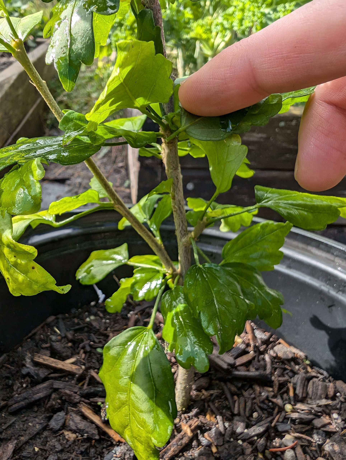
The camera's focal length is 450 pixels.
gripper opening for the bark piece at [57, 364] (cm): 0.4
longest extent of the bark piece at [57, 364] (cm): 2.4
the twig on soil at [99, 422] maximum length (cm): 2.5
